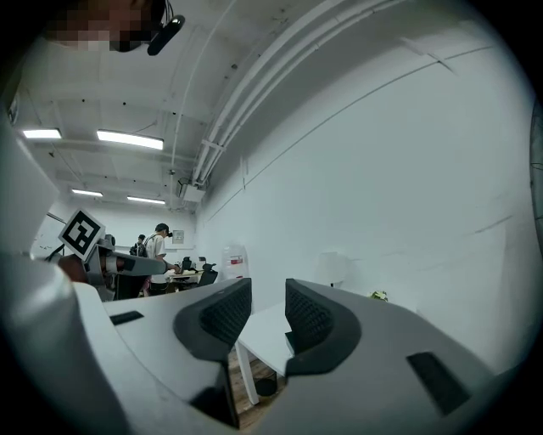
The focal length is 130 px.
Question: From where the camera stands, is the point at (159,160) or the table @ (265,332) closer? Tell me briefly.
Answer: Pretty sure it's the table @ (265,332).

Question: I need to know which of the point at (168,206) and the point at (321,141) is farther from the camera. Tell me briefly.
Answer: The point at (168,206) is deeper.

Question: How far is the point at (363,112) from where the picture was taken? No need to be exact. Tell me briefly.
Answer: The point at (363,112) sits about 0.7 m away.

Question: how far is the table @ (265,332) from the point at (219,207) in real life
No need to be exact. Tell me briefly.
Answer: Roughly 2.6 m in a straight line.

